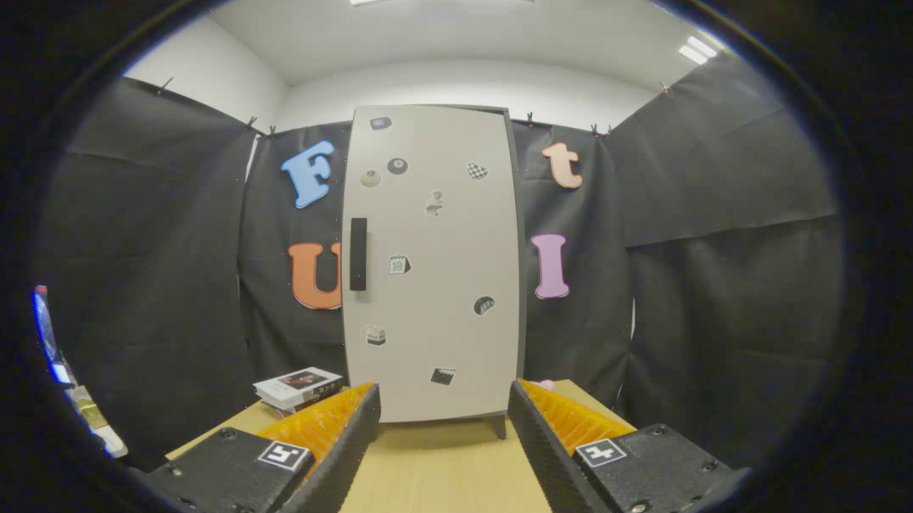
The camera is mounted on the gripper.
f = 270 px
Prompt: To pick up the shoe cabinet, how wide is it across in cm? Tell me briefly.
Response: Approximately 34.6 centimetres.

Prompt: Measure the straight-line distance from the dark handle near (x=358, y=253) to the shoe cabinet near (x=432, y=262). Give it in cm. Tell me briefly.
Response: Just about 13.8 centimetres.

